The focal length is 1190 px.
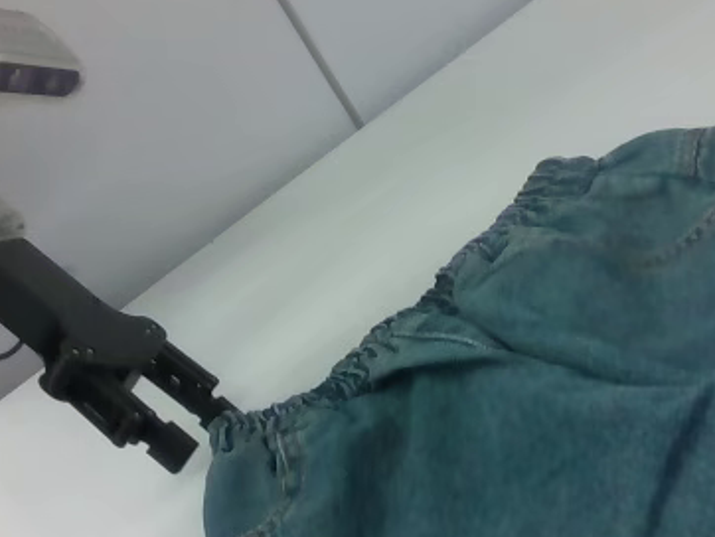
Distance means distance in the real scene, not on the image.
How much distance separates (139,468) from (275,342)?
4.44 inches

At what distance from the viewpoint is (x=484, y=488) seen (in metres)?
0.489

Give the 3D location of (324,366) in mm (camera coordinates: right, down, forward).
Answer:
(-18, 55, 667)

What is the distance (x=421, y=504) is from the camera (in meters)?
0.502

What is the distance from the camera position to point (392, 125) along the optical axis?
942mm

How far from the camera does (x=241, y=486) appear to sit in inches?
22.15

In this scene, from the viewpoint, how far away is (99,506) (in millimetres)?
681

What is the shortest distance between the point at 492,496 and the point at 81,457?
353 millimetres

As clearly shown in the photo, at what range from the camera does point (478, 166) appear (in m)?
0.781

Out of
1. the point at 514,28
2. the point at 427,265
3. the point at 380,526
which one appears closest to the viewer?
the point at 380,526

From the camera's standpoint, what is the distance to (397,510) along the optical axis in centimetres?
50.8

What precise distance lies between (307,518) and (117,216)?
470mm

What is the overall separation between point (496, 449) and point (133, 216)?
507mm

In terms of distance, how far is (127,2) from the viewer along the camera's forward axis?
2.877 ft

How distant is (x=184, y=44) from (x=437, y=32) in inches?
8.24

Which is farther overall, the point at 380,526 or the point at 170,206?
the point at 170,206

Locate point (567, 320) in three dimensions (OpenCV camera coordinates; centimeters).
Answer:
(9.7, 2.4, 54.9)

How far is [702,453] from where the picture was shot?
41.5 centimetres

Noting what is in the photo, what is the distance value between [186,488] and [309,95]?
410mm

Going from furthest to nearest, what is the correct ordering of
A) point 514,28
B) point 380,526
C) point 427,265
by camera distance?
1. point 514,28
2. point 427,265
3. point 380,526

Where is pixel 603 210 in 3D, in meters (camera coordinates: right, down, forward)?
(0.123, -0.029, 0.602)

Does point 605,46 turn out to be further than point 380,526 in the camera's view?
Yes

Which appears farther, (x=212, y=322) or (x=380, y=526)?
(x=212, y=322)
